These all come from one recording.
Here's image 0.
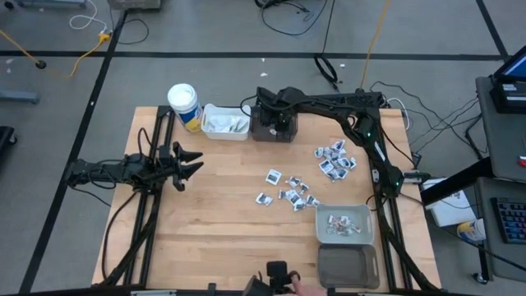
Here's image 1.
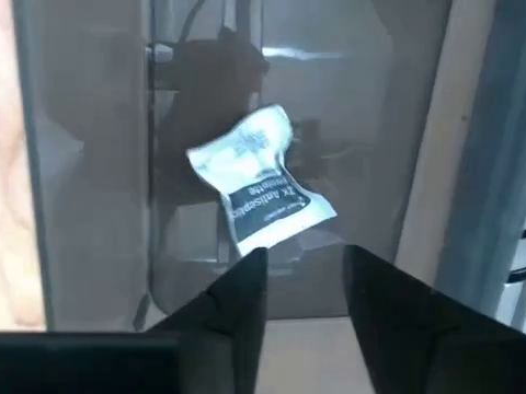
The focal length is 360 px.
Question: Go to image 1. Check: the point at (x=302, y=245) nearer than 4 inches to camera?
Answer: no

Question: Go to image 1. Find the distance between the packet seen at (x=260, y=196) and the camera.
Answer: 5.4 inches

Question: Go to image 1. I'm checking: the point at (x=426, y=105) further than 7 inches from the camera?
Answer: no

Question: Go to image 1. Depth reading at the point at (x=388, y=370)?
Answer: 2.9 inches

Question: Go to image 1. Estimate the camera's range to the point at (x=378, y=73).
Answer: 5.6 inches

